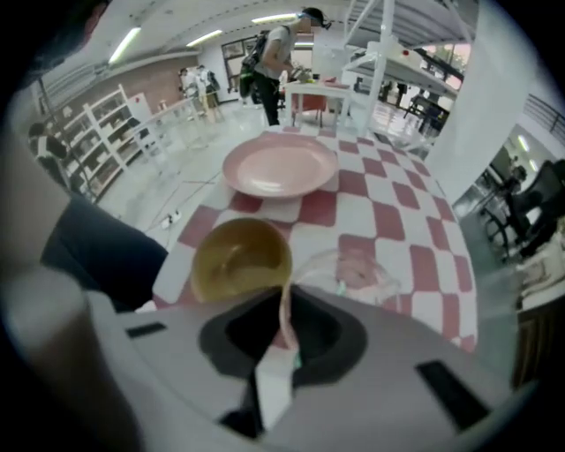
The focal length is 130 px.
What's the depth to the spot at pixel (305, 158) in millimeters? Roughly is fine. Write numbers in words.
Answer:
Three hundred three millimetres
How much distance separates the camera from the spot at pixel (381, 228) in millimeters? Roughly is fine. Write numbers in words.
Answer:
Two hundred three millimetres
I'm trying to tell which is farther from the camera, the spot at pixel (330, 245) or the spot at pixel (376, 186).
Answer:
The spot at pixel (376, 186)
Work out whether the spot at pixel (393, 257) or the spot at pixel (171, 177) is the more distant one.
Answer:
The spot at pixel (171, 177)
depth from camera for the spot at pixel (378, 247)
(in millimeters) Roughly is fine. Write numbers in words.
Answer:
One hundred eighty-four millimetres
